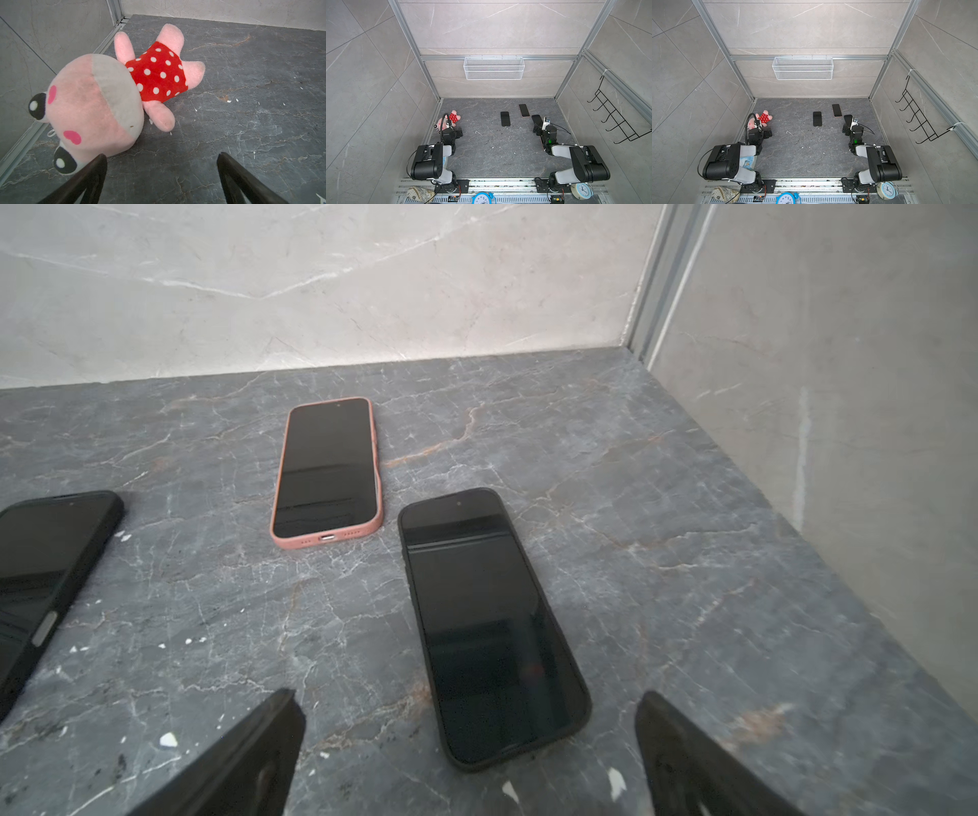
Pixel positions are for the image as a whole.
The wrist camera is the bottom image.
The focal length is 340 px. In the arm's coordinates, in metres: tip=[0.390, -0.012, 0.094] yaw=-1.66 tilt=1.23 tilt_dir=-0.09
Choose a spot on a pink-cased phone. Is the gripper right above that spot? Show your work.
Pink-cased phone: pixel (326, 469)
Spot straight below the gripper: (471, 764)
Gap right in the picture ≈ -0.113 m
Gap up in the picture ≈ 0.173 m
Picture right, in the arm's axes = (cos(yaw), sin(yaw)) = (cos(-1.66), sin(-1.66)) = (-0.089, -0.996)
Picture up, in the arm's axes = (-sin(yaw), cos(yaw)) = (0.996, -0.089)
Move = gap right · picture right + gap up · picture up = -0.113 · (-0.089, -0.996) + 0.173 · (0.996, -0.089) = (0.182, 0.097) m
New position = tip + move = (0.390, -0.012) + (0.182, 0.097) = (0.572, 0.085) m
Distance to move = √(0.182² + 0.097²) = 0.206 m
Lined up (within 0.02 m)? 0.206 ≥ 0.02, so no
